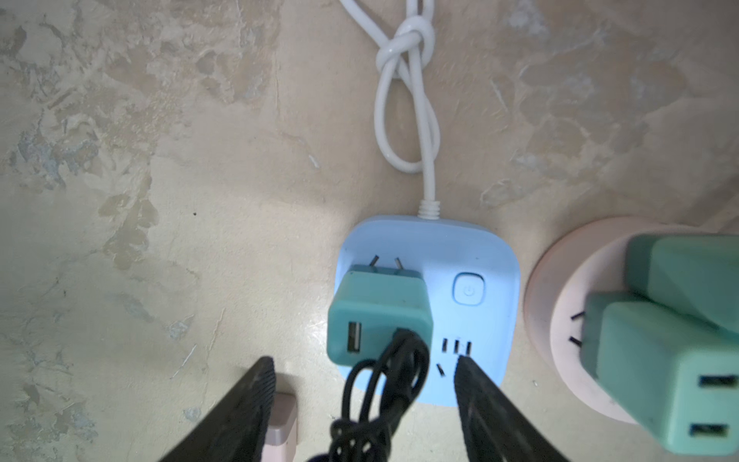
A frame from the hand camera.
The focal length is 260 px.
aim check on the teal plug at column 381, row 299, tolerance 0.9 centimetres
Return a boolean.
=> False
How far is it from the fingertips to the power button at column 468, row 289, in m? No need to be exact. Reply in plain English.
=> The straight-line distance between the gripper tips and the power button at column 468, row 289 is 0.07 metres.
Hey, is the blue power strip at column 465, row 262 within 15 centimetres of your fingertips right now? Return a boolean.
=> True
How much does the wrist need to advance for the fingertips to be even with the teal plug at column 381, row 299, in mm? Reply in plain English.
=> Depth-wise, along the approach, the teal plug at column 381, row 299 lies in front of the fingers by 18 millimetres.
